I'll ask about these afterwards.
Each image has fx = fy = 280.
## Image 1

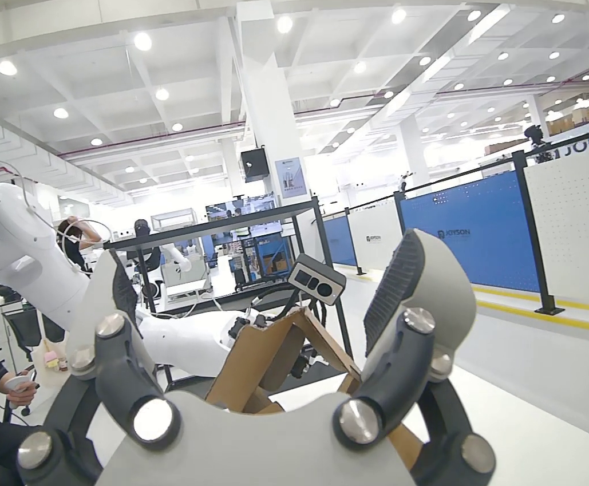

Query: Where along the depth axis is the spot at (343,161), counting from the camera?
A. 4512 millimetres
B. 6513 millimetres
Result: B. 6513 millimetres
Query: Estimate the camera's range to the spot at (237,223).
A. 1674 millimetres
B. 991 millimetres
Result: B. 991 millimetres
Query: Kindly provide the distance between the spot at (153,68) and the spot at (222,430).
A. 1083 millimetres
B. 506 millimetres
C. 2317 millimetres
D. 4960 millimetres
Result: D. 4960 millimetres
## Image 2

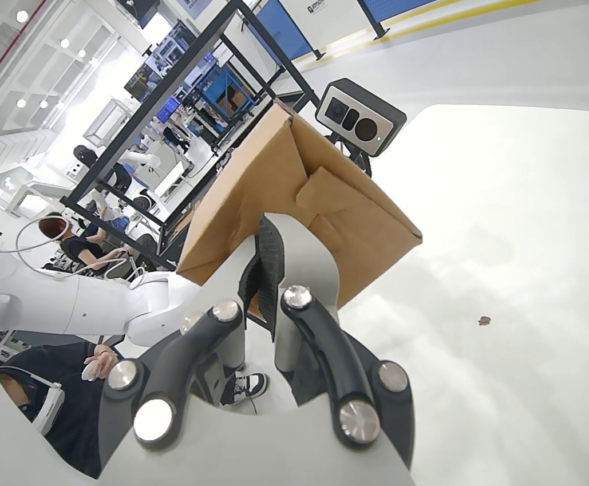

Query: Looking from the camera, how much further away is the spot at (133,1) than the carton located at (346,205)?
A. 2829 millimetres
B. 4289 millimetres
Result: A. 2829 millimetres
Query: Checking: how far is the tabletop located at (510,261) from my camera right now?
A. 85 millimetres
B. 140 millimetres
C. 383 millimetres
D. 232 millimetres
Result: C. 383 millimetres
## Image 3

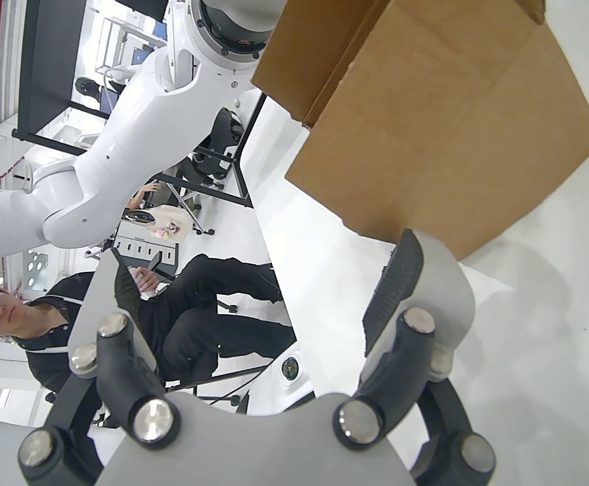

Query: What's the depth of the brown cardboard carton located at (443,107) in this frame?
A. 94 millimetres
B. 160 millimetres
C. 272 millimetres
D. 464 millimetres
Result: A. 94 millimetres
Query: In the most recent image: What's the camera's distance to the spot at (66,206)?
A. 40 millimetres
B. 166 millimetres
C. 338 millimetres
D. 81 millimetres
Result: C. 338 millimetres
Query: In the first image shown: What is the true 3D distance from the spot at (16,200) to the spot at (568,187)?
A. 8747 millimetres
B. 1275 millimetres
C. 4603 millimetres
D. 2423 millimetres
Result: D. 2423 millimetres
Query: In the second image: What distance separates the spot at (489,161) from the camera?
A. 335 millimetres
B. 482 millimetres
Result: B. 482 millimetres
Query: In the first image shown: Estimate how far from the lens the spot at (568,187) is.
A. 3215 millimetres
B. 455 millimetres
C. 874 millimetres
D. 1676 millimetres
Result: D. 1676 millimetres
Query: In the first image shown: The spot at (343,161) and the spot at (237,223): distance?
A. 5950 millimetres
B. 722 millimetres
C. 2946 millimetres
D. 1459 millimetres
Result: A. 5950 millimetres
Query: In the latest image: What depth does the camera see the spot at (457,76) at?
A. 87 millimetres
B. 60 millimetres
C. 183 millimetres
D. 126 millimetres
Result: A. 87 millimetres
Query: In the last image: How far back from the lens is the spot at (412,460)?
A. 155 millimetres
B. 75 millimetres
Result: A. 155 millimetres
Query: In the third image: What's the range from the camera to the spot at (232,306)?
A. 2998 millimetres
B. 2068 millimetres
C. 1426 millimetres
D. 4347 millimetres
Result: C. 1426 millimetres
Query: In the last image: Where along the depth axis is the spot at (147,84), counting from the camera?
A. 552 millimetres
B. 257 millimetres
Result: B. 257 millimetres
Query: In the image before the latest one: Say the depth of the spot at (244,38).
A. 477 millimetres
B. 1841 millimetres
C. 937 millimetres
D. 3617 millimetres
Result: D. 3617 millimetres
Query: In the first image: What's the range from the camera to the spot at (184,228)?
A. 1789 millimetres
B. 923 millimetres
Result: B. 923 millimetres
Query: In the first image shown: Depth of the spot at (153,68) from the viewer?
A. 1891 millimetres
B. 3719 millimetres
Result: B. 3719 millimetres
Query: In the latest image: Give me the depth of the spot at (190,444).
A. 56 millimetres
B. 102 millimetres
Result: A. 56 millimetres
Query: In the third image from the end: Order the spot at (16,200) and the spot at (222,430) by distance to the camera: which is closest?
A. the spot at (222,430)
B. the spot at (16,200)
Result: A. the spot at (222,430)
